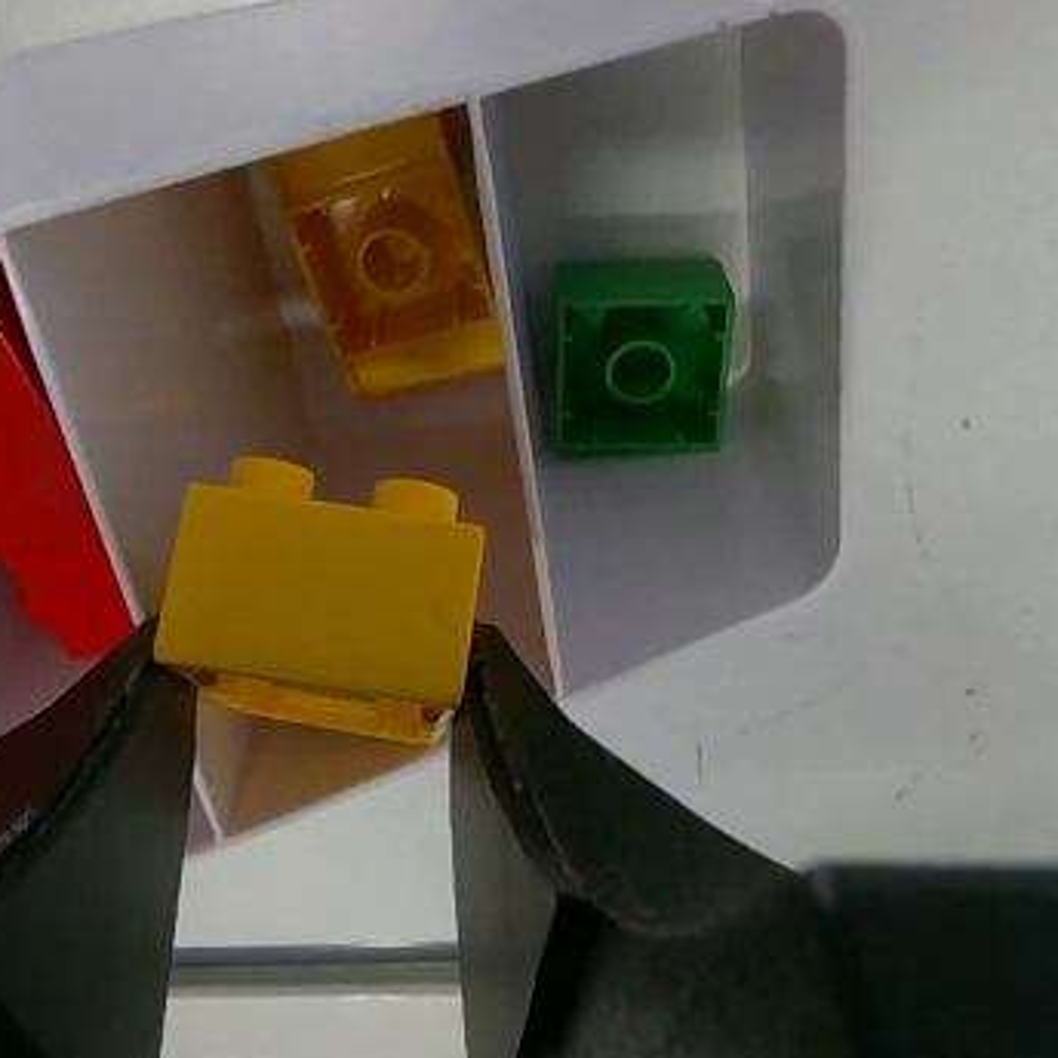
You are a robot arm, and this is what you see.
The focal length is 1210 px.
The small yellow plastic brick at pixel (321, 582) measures 3.3 cm across.
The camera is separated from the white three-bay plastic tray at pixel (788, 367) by 20.9 cm.
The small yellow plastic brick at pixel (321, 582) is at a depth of 13.0 cm.
